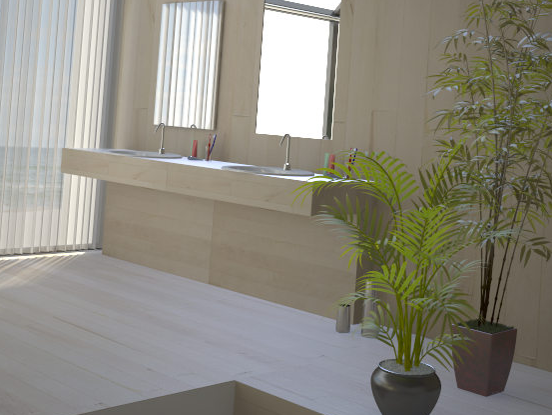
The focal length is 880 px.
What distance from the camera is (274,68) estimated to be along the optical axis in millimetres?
5498

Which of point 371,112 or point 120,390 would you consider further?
point 371,112

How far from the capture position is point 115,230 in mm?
6485

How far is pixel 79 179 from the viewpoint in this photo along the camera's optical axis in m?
6.45

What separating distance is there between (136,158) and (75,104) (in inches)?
39.5

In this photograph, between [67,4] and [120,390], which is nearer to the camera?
[120,390]

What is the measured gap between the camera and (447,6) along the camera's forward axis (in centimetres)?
457

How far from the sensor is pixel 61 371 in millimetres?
3741

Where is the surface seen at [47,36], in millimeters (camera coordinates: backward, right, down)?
(-6107, -1604, -1191)

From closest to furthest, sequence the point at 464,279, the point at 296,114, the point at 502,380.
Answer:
1. the point at 502,380
2. the point at 464,279
3. the point at 296,114

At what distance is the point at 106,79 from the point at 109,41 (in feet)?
0.93

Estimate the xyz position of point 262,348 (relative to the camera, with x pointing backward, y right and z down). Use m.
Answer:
(-4.31, -0.07, 0.66)

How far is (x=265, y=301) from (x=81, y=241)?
1.82 m

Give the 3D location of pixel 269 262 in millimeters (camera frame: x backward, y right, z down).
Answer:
(-5369, -42, 321)

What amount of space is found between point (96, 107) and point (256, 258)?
189 centimetres

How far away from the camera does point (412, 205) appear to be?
478 cm

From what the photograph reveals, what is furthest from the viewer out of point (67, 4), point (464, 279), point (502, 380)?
point (67, 4)

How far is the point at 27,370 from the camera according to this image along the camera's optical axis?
3.72 meters

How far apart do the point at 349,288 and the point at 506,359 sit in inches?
49.0

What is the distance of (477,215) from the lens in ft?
14.7

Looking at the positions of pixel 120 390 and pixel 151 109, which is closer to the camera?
pixel 120 390

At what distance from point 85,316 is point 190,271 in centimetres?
128

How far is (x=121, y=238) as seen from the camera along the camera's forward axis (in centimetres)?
643
